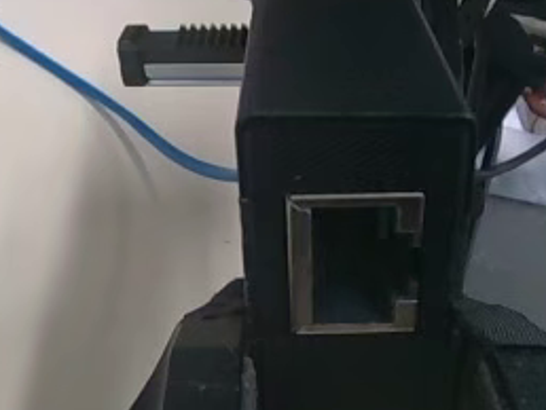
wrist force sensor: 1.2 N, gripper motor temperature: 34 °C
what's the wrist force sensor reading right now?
the wrist force sensor reads 1.2 N.
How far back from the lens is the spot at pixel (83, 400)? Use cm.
23.3 centimetres
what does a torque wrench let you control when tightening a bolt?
how tight it gets
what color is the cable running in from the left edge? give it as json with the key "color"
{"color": "blue"}
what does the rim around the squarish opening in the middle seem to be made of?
shiny metal
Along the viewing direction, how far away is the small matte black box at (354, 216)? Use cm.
7.9 centimetres
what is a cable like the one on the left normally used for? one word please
connecting
